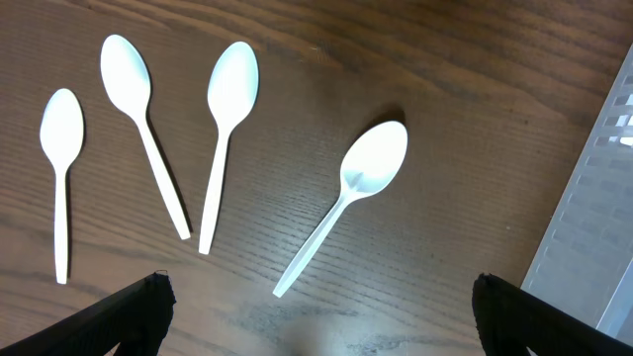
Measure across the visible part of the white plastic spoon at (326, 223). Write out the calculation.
Real span ≈ 16.8 cm
Edge pixels: (274, 293), (401, 123)
Apparent span = √((401 − 274)² + (293 − 123)²) = 212 px
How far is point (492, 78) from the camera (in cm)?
22.3
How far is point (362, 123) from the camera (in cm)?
23.7
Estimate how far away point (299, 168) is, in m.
0.247
